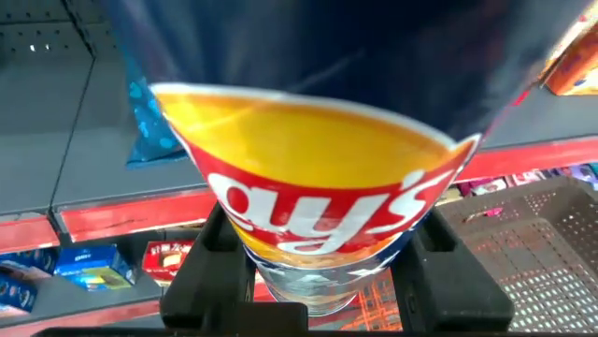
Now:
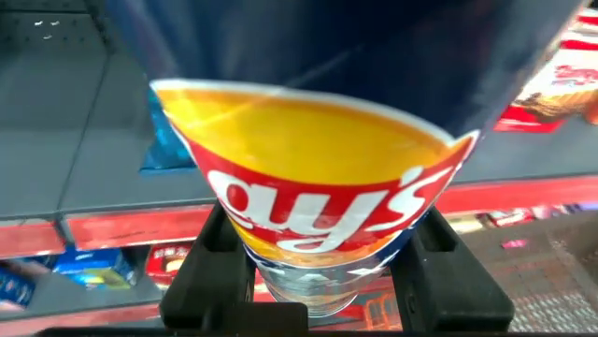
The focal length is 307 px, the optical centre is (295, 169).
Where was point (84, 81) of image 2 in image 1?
[70, 86]
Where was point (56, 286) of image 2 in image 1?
[58, 289]
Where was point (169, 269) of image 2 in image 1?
[166, 263]
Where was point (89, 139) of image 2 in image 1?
[77, 138]
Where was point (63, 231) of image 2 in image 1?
[57, 223]
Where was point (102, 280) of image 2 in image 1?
[102, 280]
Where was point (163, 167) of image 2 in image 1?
[148, 158]
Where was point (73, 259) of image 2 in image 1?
[72, 260]
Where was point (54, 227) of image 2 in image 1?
[49, 220]
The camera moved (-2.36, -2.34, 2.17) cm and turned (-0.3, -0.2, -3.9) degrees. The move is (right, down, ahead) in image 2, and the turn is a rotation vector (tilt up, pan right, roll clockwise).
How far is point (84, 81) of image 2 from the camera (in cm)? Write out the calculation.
Same point in image 1: (70, 86)
Lens distortion: small
Corrected for the turn = (70, 86) rotated by (0.3, 0.2, 3.9) degrees = (78, 69)
Shift in y = 69 - 81 = -12 px
Pixels from centre = 69 - 169 = -100 px
Depth = (focal length * move down - pixels from centre * move ahead) / shift = (307 * (-2.34) - (-100) * 2.17) / (-12) = (-718.38 - (-217)) / (-12) = -501.38 / (-12) = 41.8 cm
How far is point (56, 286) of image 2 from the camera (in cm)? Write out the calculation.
Same point in image 1: (58, 289)
Lens distortion: small
Corrected for the turn = (58, 289) rotated by (0.3, 0.2, 3.9) degrees = (53, 271)
Shift in y = 271 - 286 = -15 px
Pixels from centre = 271 - 169 = 102 px
Depth = (focal length * move down - pixels from centre * move ahead) / shift = (307 * (-2.34) - 102 * 2.17) / (-15) = (-718.38 - 221.34) / (-15) = -939.72 / (-15) = 62.6 cm
